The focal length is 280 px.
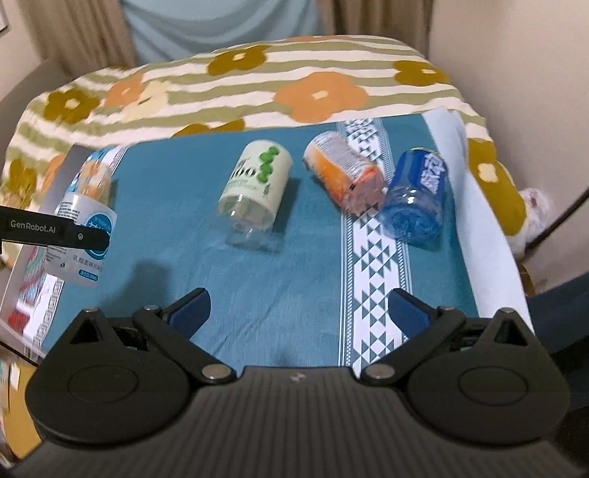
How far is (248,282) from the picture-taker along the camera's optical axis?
28.0cm

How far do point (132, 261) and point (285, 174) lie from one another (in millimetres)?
221

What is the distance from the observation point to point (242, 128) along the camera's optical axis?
696mm

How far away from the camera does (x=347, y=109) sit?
2.301 feet

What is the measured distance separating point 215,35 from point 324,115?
108.7 cm

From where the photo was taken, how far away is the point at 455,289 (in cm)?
24.2

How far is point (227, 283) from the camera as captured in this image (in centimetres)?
28.3

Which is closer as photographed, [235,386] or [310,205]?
[235,386]

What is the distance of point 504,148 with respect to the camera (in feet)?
2.227

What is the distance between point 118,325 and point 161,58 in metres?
1.817

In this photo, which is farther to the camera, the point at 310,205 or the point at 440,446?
the point at 310,205

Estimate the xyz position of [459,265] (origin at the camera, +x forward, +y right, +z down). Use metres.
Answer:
(0.252, 0.171, 0.029)

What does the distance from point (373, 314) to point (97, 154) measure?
0.593m

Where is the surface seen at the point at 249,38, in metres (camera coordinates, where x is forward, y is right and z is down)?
(1.242, -0.256, -1.113)

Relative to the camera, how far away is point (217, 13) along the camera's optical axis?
3.588 feet

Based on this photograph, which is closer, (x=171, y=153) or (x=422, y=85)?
(x=171, y=153)

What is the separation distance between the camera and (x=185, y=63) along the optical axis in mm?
985

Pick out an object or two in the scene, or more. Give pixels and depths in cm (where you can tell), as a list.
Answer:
- wall (517, 51)
- orange cup (343, 174): 26.9 cm
- green-label cup (257, 181): 27.0 cm
- blue cup (418, 193): 23.8 cm
